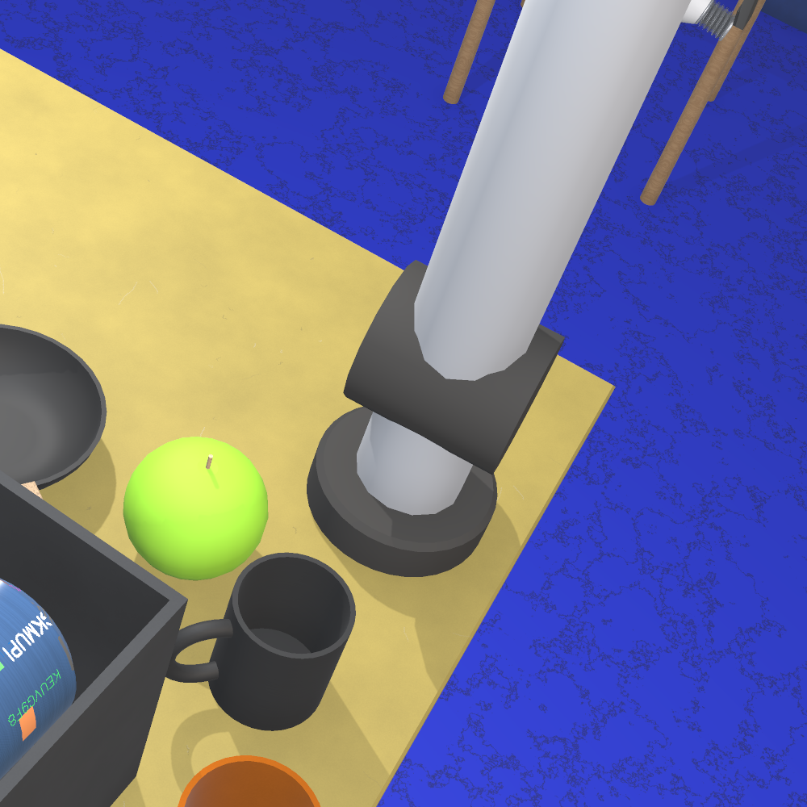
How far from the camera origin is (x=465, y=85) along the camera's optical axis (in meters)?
2.685

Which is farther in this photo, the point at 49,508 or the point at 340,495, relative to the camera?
the point at 340,495

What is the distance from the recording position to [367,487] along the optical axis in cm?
94.9

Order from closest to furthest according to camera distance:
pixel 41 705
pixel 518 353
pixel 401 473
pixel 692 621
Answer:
1. pixel 41 705
2. pixel 518 353
3. pixel 401 473
4. pixel 692 621

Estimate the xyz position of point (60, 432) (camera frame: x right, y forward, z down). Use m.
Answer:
(-0.212, 0.952, 0.018)

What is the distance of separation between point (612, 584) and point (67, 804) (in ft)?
4.523

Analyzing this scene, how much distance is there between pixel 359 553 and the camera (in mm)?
945

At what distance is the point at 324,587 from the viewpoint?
0.859 metres

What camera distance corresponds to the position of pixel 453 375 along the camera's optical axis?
85.3 centimetres

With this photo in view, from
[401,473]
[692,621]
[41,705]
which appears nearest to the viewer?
[41,705]

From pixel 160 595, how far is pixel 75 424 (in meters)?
0.279

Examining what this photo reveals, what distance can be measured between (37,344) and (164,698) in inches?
9.77

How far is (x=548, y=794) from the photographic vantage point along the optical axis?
5.879ft

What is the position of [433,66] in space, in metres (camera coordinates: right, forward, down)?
(0.053, 2.698, -0.591)

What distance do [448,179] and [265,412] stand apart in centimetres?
153.7

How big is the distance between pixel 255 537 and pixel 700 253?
1790 mm

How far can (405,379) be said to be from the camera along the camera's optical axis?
86.2cm

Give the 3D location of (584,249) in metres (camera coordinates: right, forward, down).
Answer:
(0.291, 2.475, -0.247)

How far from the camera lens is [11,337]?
96.4cm

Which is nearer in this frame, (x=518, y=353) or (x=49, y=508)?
(x=49, y=508)

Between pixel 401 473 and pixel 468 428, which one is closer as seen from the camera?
pixel 468 428

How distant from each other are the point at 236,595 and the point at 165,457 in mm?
102

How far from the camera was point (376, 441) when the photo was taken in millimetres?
927
